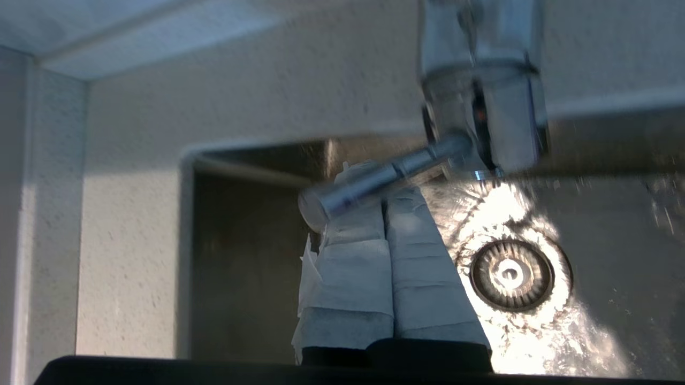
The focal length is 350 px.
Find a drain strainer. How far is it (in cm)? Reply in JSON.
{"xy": [512, 276], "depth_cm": 37.7}
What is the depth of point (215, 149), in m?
0.26
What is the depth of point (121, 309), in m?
0.30
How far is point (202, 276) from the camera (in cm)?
30.8
